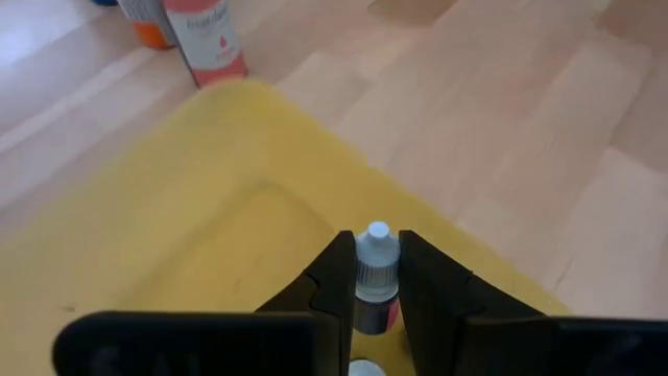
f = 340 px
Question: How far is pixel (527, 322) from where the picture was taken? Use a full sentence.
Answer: Relative to the camera, pixel (527, 322) sits at a depth of 42 millimetres.

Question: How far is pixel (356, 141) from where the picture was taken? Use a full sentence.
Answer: Relative to the camera, pixel (356, 141) sits at a depth of 207 millimetres.

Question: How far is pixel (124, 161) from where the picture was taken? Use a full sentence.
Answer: Relative to the camera, pixel (124, 161) sits at a depth of 199 millimetres.

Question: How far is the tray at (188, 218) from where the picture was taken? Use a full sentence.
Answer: Relative to the camera, the tray at (188, 218) sits at a depth of 183 millimetres.

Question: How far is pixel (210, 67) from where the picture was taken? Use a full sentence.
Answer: Relative to the camera, pixel (210, 67) sits at a depth of 197 millimetres.

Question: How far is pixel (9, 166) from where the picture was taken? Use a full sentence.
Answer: Relative to the camera, pixel (9, 166) sits at a depth of 195 millimetres.

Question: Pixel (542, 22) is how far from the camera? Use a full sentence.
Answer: As far as I can tell, pixel (542, 22) is 258 millimetres from the camera.

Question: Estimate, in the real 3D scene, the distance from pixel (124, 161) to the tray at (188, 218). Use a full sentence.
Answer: Pixel (124, 161) and the tray at (188, 218) sit about 58 millimetres from each other.

